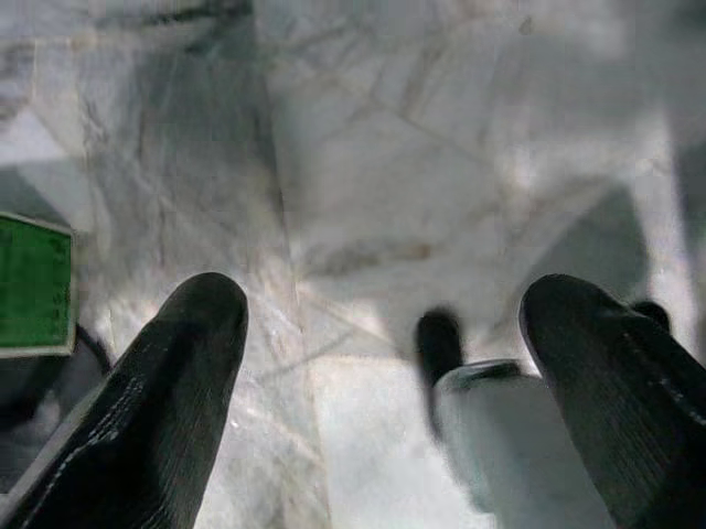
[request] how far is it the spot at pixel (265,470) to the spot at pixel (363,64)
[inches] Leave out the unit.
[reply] 24.3
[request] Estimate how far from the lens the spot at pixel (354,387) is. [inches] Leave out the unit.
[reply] 25.8
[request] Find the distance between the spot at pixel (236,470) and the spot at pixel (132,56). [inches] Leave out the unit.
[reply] 26.0
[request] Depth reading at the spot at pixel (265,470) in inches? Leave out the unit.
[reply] 26.3
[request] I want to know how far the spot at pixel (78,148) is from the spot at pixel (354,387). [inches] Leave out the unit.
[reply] 22.6
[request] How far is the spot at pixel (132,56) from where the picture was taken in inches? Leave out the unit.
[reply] 27.7
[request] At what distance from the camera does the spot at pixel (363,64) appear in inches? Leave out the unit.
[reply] 26.0
